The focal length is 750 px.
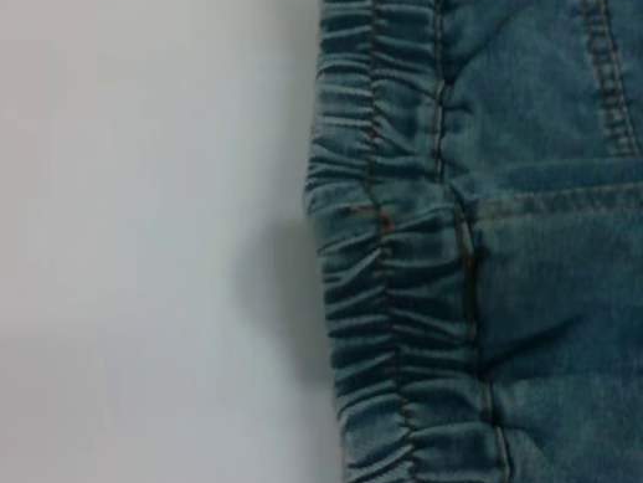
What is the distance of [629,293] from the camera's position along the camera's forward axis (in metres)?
0.216

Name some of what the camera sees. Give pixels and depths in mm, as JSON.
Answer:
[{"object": "waistband", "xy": [385, 333], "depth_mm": 210}]

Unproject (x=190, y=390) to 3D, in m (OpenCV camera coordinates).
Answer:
(-0.037, 0.042, 0.212)

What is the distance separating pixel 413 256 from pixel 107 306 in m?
0.091

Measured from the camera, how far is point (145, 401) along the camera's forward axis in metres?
0.210

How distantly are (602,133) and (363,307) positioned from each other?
101 mm

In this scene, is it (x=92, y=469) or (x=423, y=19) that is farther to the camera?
(x=423, y=19)

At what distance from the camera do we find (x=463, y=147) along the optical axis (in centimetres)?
24.1

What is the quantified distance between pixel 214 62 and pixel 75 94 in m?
0.047

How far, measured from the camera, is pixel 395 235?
22.0 cm

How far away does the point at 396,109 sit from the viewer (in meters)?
0.244

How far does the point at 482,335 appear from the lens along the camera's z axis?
21.1 centimetres

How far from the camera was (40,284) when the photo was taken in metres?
0.225

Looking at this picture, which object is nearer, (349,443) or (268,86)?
(349,443)

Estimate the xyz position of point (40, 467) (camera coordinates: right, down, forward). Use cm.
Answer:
(-7.5, 6.1, 20.3)

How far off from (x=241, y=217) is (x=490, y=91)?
0.091 metres

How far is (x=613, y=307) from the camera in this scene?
0.215 metres
